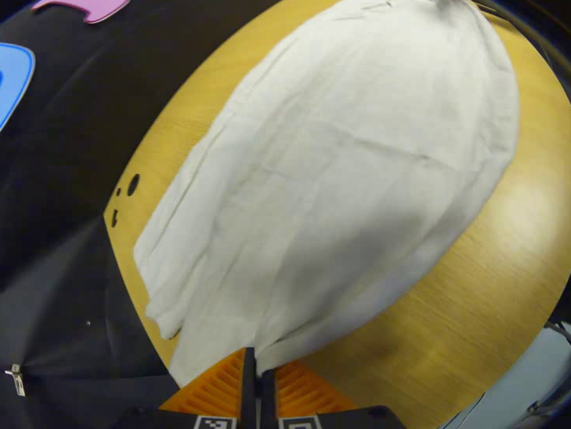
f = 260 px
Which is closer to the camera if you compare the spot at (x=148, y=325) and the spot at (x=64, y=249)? The spot at (x=148, y=325), I think.
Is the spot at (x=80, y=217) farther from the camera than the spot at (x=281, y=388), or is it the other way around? The spot at (x=80, y=217) sits farther back.
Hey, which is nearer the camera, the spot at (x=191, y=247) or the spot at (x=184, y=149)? Going with the spot at (x=191, y=247).
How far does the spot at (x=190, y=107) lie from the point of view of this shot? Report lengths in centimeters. The spot at (x=190, y=107) sits about 45.4cm away.
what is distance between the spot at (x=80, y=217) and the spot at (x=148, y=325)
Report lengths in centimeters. Around 47.4cm, point to point.
